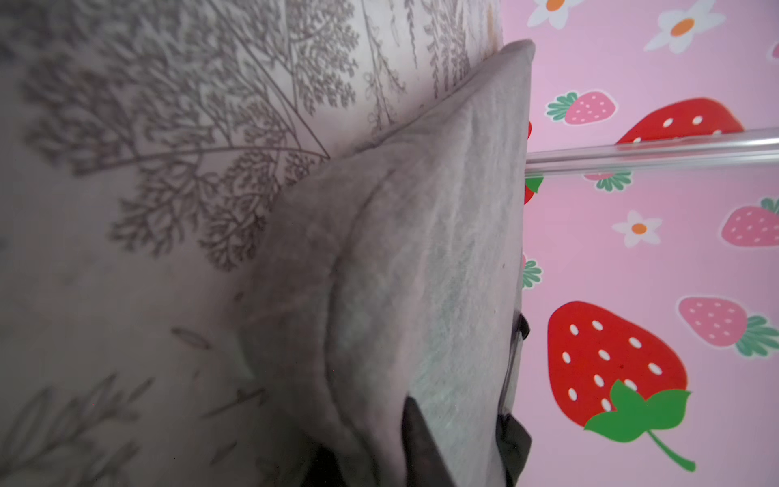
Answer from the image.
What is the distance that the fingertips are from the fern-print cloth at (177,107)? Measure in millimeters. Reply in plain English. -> The distance from the fingertips to the fern-print cloth at (177,107) is 95 mm.
